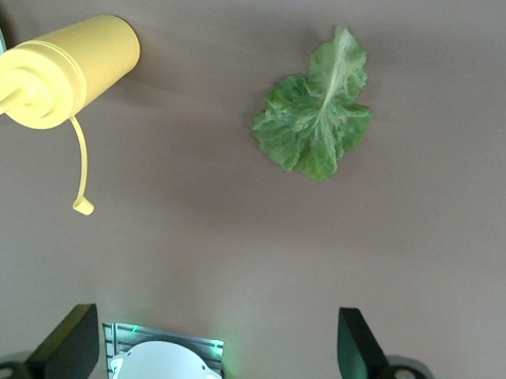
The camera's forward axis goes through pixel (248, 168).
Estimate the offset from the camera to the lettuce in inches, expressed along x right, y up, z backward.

(2.7, 2.0, -17.4)

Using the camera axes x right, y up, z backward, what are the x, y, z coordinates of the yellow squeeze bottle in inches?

(-5.7, 2.5, -11.5)

